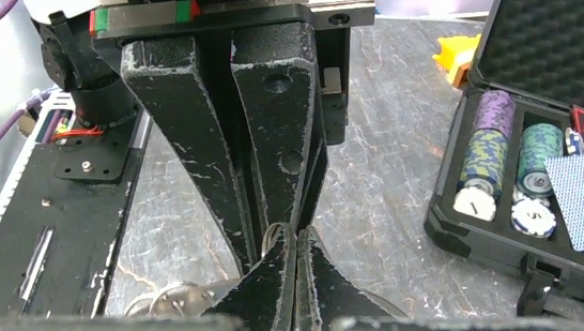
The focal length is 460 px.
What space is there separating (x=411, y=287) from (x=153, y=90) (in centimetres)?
35.7

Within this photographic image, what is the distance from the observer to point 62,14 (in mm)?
411

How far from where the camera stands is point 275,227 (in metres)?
0.161

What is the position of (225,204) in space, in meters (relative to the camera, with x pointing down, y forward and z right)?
(0.013, 0.161, -0.023)

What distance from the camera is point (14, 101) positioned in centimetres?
56.3

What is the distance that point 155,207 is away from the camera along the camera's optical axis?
1.545ft

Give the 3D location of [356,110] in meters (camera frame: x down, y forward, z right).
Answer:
(-0.067, 0.573, 0.080)

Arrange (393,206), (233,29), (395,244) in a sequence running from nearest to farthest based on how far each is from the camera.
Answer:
1. (233,29)
2. (395,244)
3. (393,206)

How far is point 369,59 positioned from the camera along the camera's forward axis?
0.641 metres

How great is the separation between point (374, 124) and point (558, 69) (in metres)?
0.222

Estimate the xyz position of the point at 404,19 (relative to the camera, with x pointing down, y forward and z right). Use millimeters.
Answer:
(-221, 706, 172)

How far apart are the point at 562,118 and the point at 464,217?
198mm

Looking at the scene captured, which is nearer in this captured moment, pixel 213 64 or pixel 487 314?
pixel 213 64

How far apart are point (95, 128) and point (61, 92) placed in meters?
0.099

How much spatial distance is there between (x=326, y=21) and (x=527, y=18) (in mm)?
503

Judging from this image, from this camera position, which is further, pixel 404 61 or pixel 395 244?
pixel 404 61

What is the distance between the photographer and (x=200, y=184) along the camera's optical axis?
157 mm

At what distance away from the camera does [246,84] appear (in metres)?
0.124

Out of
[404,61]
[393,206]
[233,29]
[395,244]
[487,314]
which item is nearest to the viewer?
[233,29]

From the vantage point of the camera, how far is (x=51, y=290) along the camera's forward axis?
0.408 m

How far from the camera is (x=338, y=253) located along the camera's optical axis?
444mm

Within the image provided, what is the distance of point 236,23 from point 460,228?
1.107 feet
